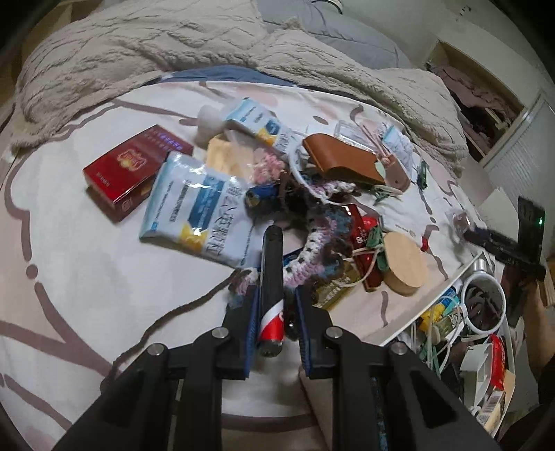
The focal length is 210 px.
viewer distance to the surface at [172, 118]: 0.202 metres
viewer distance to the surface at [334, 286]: 0.155 metres
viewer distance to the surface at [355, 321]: 0.154 metres
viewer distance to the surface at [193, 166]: 0.139 metres
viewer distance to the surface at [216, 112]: 0.178 metres
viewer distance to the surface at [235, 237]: 0.149 metres
